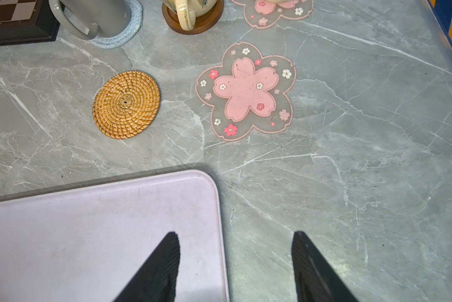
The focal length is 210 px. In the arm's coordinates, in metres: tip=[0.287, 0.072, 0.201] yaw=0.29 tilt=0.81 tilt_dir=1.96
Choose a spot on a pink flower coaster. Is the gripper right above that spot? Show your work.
Pink flower coaster: at (245, 87)
Where the gripper would land: (252, 218)
Gap right in the image ≈ -0.007 m
Gap up in the image ≈ 0.172 m
Image right, in the arm's axes = (cos(yaw), sin(yaw)) = (cos(0.29), sin(0.29)) = (0.958, 0.286)
Image up, in the arm's axes = (-sin(yaw), cos(yaw)) = (-0.286, 0.958)
Move = gap right * image right + gap up * image up = -0.007 * (0.958, 0.286) + 0.172 * (-0.286, 0.958) = (-0.056, 0.163) m
Target = tip + move = (0.287, 0.072) + (-0.056, 0.163) = (0.231, 0.235) m
Length of the move = sqrt((-0.056)^2 + 0.163^2) = 0.172 m
Lined up (within 0.02 m)? 0.172 >= 0.02, so no
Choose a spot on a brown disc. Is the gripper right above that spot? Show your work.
Brown disc: at (127, 100)
Where the gripper would land: (252, 218)
Gap right in the image ≈ -0.194 m
Gap up in the image ≈ 0.156 m
Image right, in the arm's axes = (cos(yaw), sin(yaw)) = (cos(0.29), sin(0.29)) = (0.958, 0.286)
Image up, in the arm's axes = (-sin(yaw), cos(yaw)) = (-0.286, 0.958)
Move = gap right * image right + gap up * image up = -0.194 * (0.958, 0.286) + 0.156 * (-0.286, 0.958) = (-0.230, 0.094) m
Target = tip + move = (0.287, 0.072) + (-0.230, 0.094) = (0.057, 0.166) m
Length of the move = sqrt((-0.230)^2 + 0.094^2) = 0.248 m
Lined up (within 0.02 m)? 0.248 >= 0.02, so no
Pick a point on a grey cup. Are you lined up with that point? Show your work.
Grey cup: at (106, 10)
Where the gripper would land: (252, 218)
Gap right in the image ≈ -0.222 m
Gap up in the image ≈ 0.279 m
Image right, in the arm's axes = (cos(yaw), sin(yaw)) = (cos(0.29), sin(0.29)) = (0.958, 0.286)
Image up, in the arm's axes = (-sin(yaw), cos(yaw)) = (-0.286, 0.958)
Move = gap right * image right + gap up * image up = -0.222 * (0.958, 0.286) + 0.279 * (-0.286, 0.958) = (-0.292, 0.204) m
Target = tip + move = (0.287, 0.072) + (-0.292, 0.204) = (-0.005, 0.276) m
Length of the move = sqrt((-0.292)^2 + 0.204^2) = 0.356 m
Lined up (within 0.02 m)? 0.356 >= 0.02, so no
